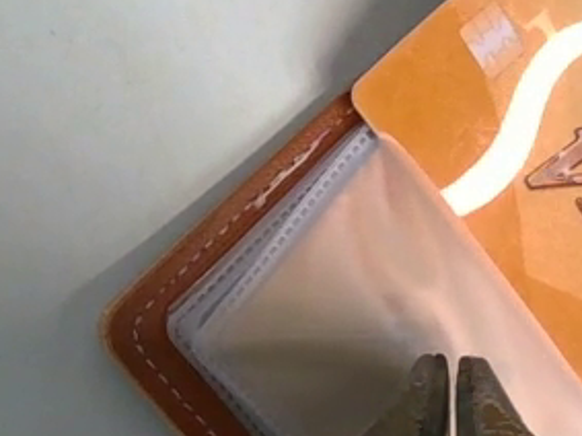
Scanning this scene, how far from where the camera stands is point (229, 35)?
14.0 cm

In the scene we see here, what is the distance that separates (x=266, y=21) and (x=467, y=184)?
0.044 meters

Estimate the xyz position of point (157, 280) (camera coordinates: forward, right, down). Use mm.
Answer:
(131, -18, 9)

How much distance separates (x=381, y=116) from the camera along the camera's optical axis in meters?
0.149

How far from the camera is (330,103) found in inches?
5.88

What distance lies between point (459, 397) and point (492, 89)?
57mm

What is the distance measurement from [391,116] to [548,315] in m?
0.050

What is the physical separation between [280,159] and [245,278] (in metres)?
0.020

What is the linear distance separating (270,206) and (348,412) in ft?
0.115

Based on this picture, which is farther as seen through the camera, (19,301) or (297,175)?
(297,175)

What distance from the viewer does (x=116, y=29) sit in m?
0.131

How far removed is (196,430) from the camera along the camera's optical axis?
13.1 centimetres

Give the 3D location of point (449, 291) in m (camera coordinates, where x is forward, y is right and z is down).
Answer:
(0.153, 0.028, 0.013)

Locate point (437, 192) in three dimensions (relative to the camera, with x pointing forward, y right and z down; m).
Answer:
(0.154, 0.026, -0.005)

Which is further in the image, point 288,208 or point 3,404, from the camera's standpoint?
point 288,208

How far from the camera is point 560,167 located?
0.158m

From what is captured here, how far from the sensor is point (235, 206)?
138 millimetres

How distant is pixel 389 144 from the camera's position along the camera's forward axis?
0.497 ft

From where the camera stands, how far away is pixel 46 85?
12.6cm

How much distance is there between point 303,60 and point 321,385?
0.053 m
